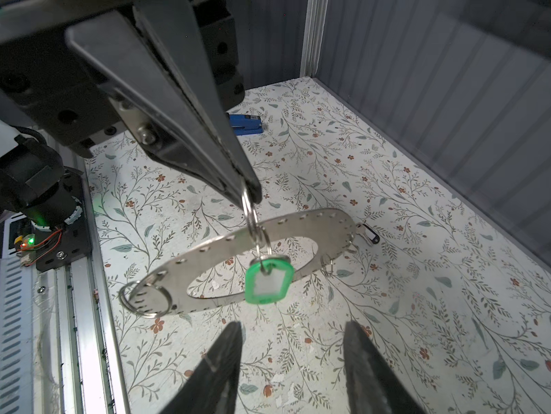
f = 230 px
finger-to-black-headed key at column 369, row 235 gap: 41 centimeters
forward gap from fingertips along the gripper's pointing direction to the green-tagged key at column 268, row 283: 2 centimeters
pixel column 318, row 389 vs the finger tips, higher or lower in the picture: lower
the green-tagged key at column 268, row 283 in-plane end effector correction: 1 centimeter left, 1 centimeter up
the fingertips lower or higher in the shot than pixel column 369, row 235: lower
